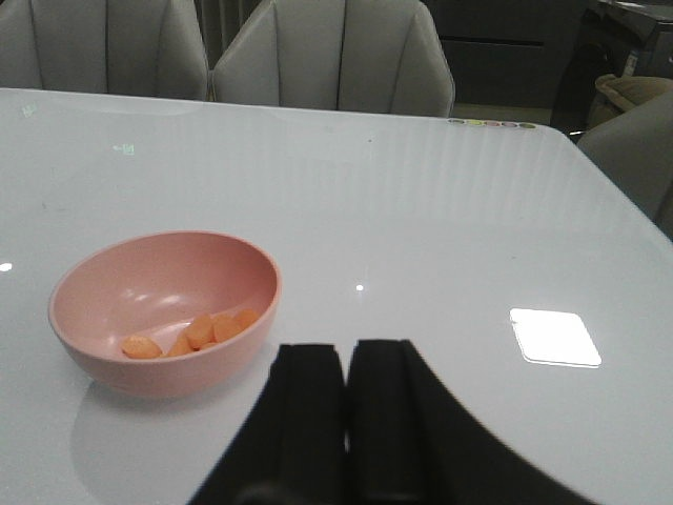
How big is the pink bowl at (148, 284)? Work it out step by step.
True size: about 12.4 cm
Edges: (49, 314), (274, 314)
Size in the image = 274 - 49 = 225 px
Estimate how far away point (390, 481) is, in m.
0.070
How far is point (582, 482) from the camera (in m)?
0.289
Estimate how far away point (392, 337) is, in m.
0.382
